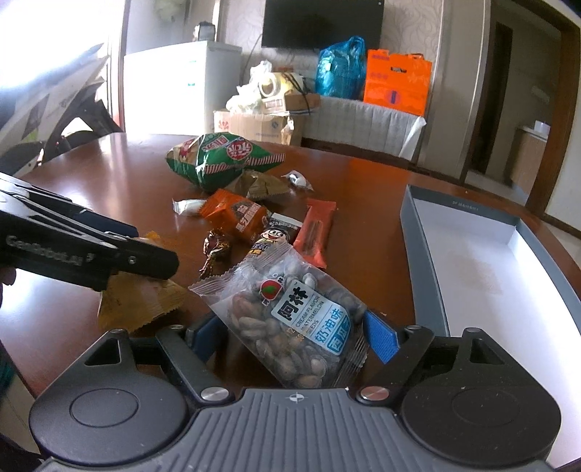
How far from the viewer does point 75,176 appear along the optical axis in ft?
1.166

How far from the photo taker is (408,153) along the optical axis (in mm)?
1581

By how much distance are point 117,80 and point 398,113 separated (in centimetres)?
220.0

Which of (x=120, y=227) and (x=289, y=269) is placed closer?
(x=289, y=269)

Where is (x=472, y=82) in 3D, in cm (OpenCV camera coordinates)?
(136.0, -127.5, 144.9)

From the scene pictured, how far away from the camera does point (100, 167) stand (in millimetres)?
387

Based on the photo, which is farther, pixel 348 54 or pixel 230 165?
pixel 348 54

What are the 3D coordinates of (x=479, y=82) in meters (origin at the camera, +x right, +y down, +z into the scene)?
(1.411, -1.273, 1.424)

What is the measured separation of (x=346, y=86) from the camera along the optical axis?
5.051 ft

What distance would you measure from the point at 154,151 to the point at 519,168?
11.710ft

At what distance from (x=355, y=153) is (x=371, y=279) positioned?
5.498 ft

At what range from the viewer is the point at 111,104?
167.7cm

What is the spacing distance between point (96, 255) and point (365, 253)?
8.32 inches

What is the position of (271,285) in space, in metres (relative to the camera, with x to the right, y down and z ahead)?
(-0.011, 0.017, 0.121)

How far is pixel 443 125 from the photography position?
5.677 ft

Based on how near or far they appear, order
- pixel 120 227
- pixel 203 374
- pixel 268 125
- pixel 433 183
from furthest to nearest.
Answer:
pixel 268 125
pixel 433 183
pixel 120 227
pixel 203 374

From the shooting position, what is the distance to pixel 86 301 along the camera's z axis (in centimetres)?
15.8

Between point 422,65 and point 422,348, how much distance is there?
1.759m

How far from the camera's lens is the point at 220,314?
109 millimetres

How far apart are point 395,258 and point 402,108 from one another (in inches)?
64.06

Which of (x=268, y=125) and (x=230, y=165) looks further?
(x=268, y=125)

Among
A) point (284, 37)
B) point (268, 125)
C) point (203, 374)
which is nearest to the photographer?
point (203, 374)

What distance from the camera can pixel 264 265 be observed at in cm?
12.7
